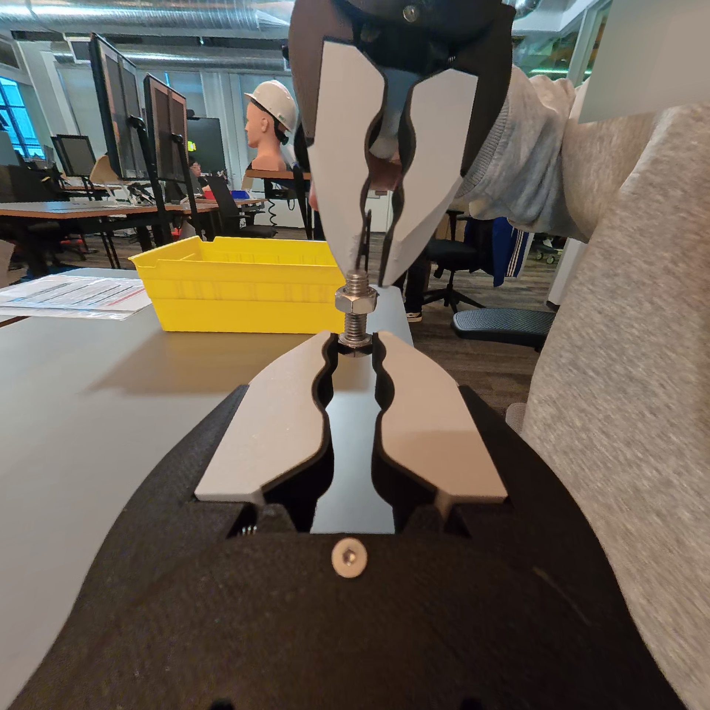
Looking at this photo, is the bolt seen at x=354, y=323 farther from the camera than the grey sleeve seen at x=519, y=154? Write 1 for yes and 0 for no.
0
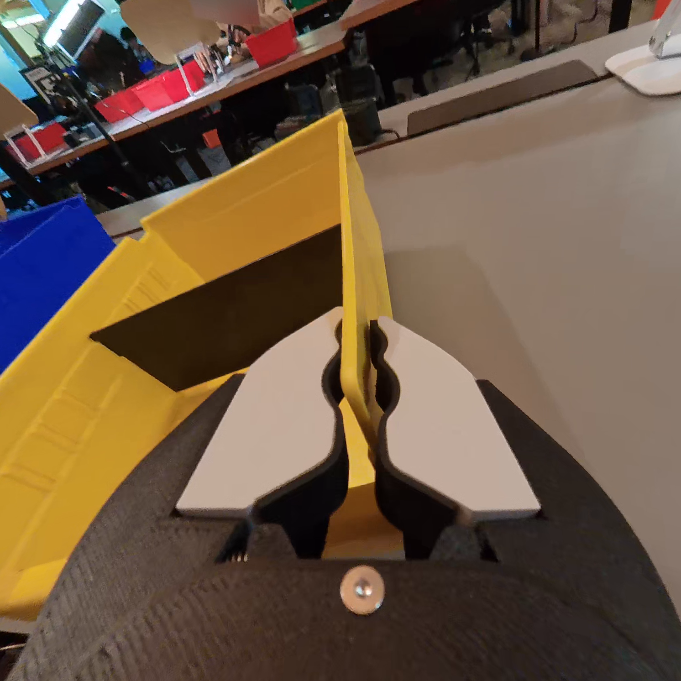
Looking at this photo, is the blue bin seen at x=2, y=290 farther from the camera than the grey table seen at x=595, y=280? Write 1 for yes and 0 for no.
1
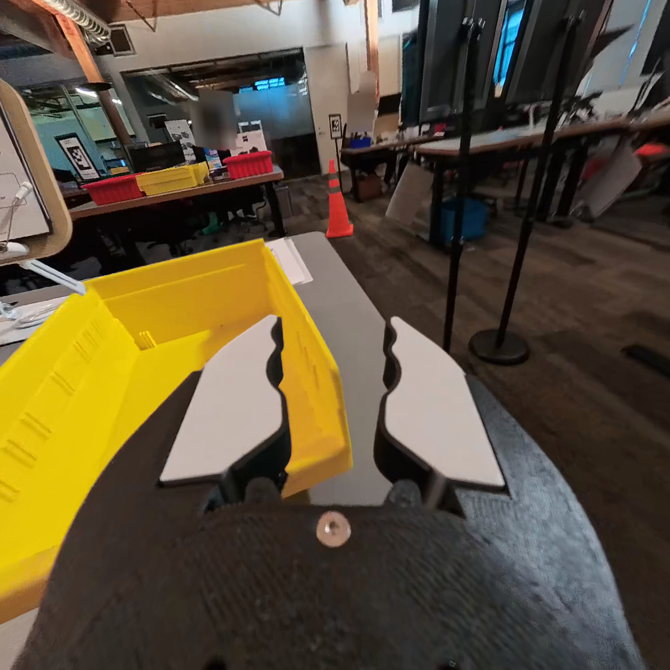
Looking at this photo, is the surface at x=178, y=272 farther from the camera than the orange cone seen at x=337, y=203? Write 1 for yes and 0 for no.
0
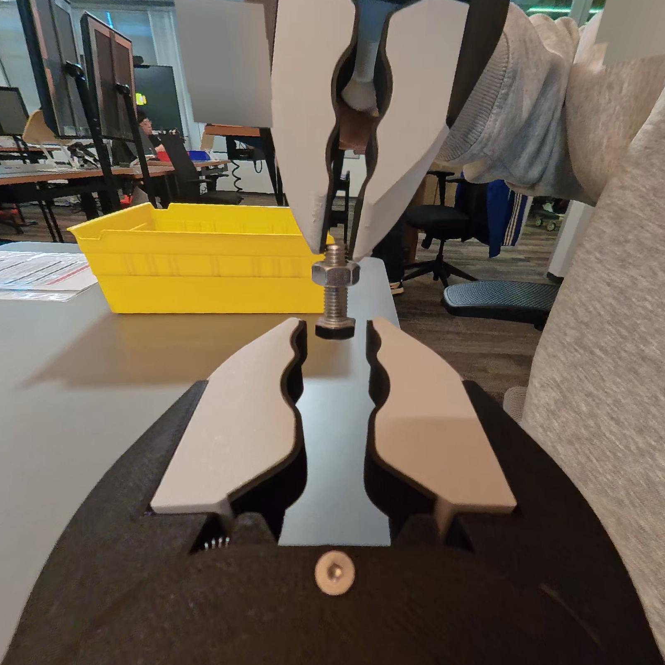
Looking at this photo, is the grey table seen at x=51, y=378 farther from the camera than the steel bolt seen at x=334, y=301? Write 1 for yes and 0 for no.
1
